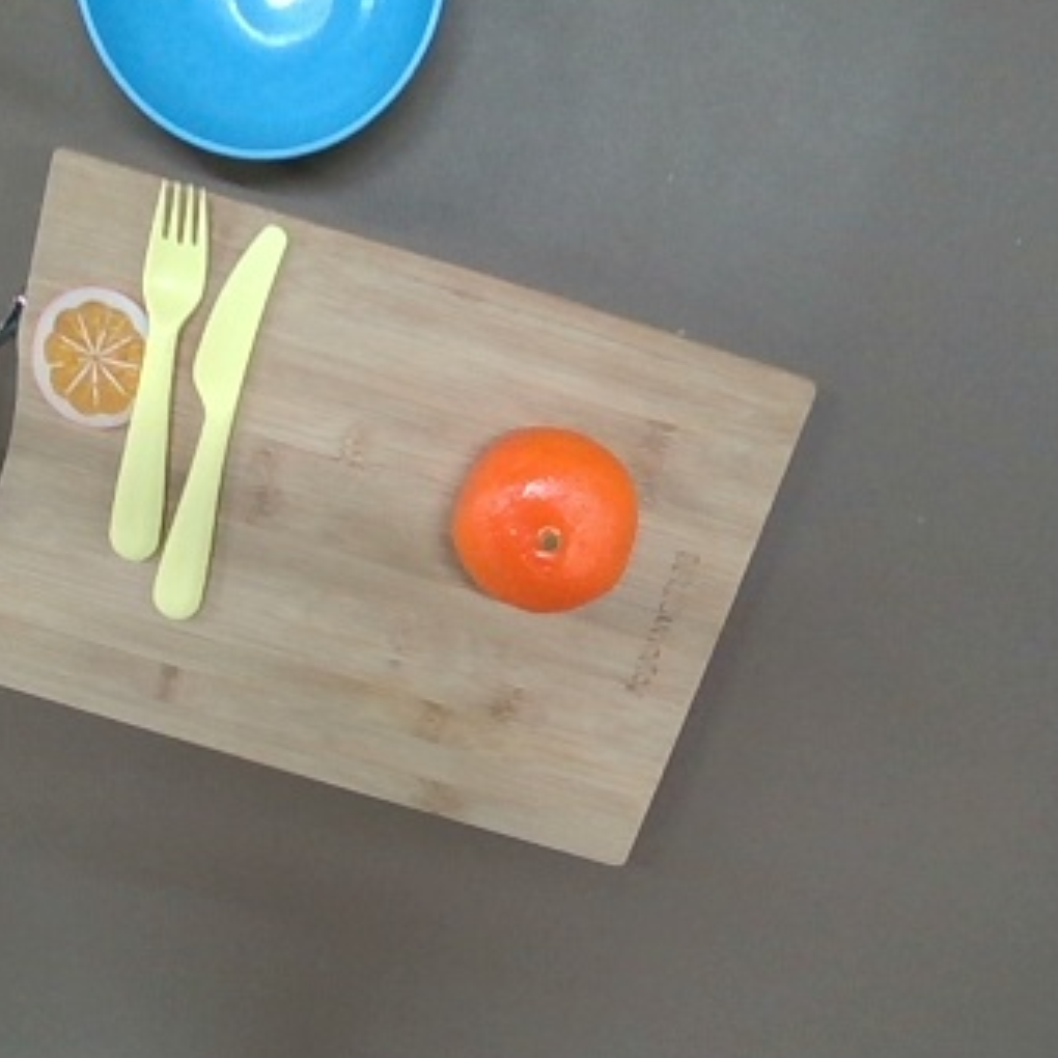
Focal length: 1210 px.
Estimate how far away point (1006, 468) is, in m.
0.519
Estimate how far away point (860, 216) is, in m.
0.490
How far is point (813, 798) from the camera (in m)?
0.571
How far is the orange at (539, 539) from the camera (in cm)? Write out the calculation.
Real size ≈ 7.2 cm
Edges: (517, 608), (575, 433)
Apparent size = √((575 - 517)² + (608 - 433)²) = 184 px
Distance from the camera = focal length × real size / apparent size = 1210 × 7.2 / 184 = 47.3 cm
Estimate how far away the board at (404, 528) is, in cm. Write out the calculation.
Real size ≈ 32.4 cm
Edges: (12, 411), (721, 624)
Apparent size = √((721 - 12)² + (624 - 411)²) = 740 px
Distance from the camera = focal length × real size / apparent size = 1210 × 32.4 / 740 = 53.0 cm
